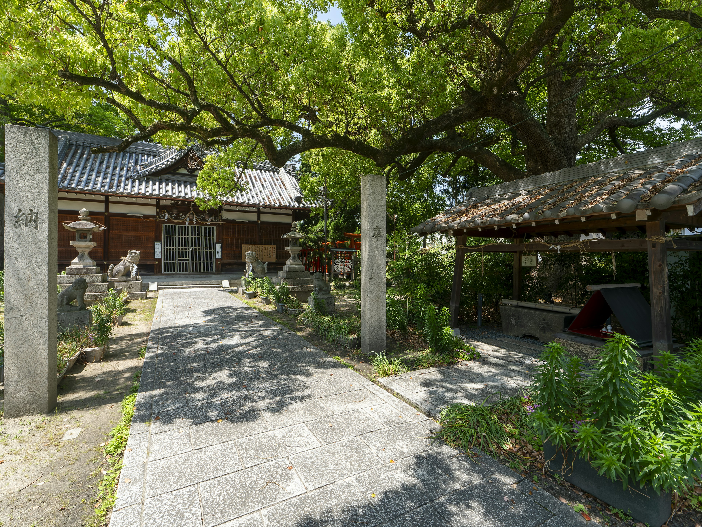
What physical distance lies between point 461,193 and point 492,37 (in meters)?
14.3

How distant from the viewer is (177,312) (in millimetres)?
9391

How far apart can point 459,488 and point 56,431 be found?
4.12 m

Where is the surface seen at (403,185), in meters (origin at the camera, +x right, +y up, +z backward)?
(2.25, 3.32, -13.88)

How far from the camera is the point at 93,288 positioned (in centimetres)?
1023

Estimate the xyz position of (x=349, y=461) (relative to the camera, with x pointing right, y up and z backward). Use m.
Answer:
(-0.01, -1.78, -2.93)

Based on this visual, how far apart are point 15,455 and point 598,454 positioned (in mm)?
4976

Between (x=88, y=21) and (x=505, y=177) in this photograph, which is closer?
(x=88, y=21)

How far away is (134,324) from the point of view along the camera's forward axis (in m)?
8.09

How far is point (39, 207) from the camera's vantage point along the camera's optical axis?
3734 mm

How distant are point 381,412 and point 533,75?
10.6 m

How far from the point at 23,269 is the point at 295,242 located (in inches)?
349

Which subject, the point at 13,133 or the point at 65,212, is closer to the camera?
the point at 13,133

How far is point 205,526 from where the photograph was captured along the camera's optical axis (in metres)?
2.20

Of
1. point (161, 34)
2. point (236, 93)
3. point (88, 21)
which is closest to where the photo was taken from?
point (88, 21)

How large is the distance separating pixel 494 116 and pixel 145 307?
11.7m

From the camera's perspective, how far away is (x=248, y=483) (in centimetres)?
263

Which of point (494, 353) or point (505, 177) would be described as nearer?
point (494, 353)

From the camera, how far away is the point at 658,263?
13.7 feet

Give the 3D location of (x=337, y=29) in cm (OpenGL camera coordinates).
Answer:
(-37, 663, -922)

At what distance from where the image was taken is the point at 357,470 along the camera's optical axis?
2.80 m

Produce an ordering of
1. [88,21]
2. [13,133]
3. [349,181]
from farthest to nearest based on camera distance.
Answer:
[349,181]
[88,21]
[13,133]

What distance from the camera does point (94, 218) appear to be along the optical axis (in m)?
13.8
